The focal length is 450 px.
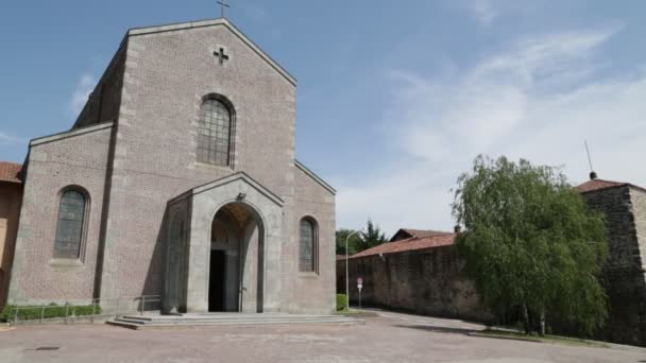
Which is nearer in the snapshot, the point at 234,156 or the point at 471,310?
the point at 234,156

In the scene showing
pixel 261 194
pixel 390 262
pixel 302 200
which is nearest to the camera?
pixel 261 194

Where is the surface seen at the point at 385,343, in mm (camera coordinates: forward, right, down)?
(12461, 1714, 4467)

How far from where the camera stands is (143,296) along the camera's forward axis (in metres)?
17.5

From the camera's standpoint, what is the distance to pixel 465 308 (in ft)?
91.0

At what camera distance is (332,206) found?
24.0 meters

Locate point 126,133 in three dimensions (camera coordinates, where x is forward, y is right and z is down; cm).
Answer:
(1869, -810, -200)

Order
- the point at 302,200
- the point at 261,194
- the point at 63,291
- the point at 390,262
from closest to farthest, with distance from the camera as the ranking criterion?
the point at 63,291 → the point at 261,194 → the point at 302,200 → the point at 390,262

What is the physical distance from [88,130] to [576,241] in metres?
19.8

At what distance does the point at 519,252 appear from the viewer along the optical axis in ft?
57.1

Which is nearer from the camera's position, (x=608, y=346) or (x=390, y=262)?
(x=608, y=346)

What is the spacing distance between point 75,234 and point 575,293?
62.8 feet

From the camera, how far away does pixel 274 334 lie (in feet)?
43.7

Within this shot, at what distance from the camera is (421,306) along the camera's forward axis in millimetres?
31266

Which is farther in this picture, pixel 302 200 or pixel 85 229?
pixel 302 200

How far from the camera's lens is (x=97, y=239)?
1739 cm

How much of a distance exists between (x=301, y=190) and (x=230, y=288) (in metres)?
6.26

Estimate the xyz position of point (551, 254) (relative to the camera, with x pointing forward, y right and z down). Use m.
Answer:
(17.22, 8.72, 2.77)

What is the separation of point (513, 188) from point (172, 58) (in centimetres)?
1598

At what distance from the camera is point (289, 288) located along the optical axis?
21.3m

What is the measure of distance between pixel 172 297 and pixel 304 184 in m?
8.78

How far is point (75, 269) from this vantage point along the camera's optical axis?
16.7 m

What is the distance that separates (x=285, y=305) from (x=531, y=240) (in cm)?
1091
